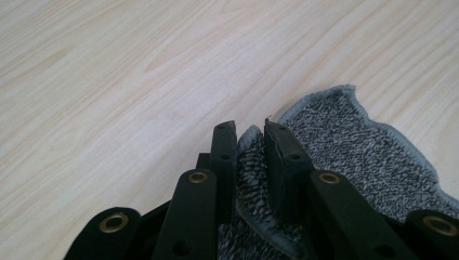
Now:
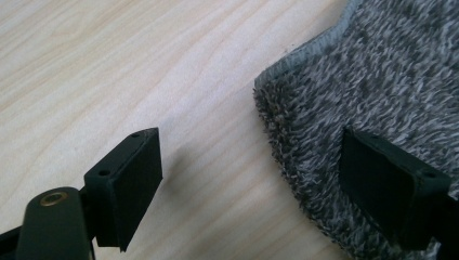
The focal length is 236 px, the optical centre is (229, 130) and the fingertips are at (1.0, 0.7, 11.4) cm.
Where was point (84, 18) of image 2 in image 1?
[77, 135]
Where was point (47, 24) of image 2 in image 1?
[46, 140]
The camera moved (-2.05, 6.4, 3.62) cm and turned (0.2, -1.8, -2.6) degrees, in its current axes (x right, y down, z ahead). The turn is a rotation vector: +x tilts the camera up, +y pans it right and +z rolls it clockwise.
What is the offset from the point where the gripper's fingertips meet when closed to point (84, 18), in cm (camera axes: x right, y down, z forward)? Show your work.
Match in image 1: (77, 135)
Lens distortion: small
Without the rotation = (77, 135) rotated by (-0.2, 1.8, 2.6) degrees = (87, 129)
Parallax in y = 129 - 18 = 111 px
Pixels from centre = 129 - 130 = -1 px
Depth = (focal length · move down - pixels from centre · move ahead) / parallax = (236 · 6.4 - (-1) · 3.62) / 111 = (1510.4 - (-3.62)) / 111 = 1514.02 / 111 = 13.6 cm
Right of the camera = (x - centre x) · depth / focal length = (84 - 229) · 13.6 / 236 = -8.4 cm
Down from the camera = (y - centre y) · depth / focal length = (18 - 130) · 13.6 / 236 = -6.5 cm
From the fingertips = (right, down, depth) - fingertips = (-8.4, -6.5, 13.6) - (1.0, 0.7, 11.4) = (-9.4, -7.2, 2.2) cm
If I closed now, would that point be between the fingertips? no
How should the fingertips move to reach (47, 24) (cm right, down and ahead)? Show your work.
Match in image 1: (46, 140)
Lens distortion: small
Without the rotation = (46, 140) rotated by (-0.2, 1.8, 2.6) degrees = (57, 133)
Parallax in y = 133 - 24 = 109 px
Pixels from centre = 133 - 130 = 3 px
Depth = (focal length · move down - pixels from centre · move ahead) / parallax = (236 · 6.4 - 3 · 3.62) / 109 = (1510.4 - 10.86) / 109 = 1499.54 / 109 = 13.8 cm
Right of the camera ≈ -10.8 cm
Down from the camera ≈ -6.3 cm
From the fingertips = (right, down, depth) - fingertips = (-10.8, -6.3, 13.8) - (1.0, 0.7, 11.4) = (-11.8, -7.0, 2.4) cm
If I closed now, would that point be between the fingertips? no
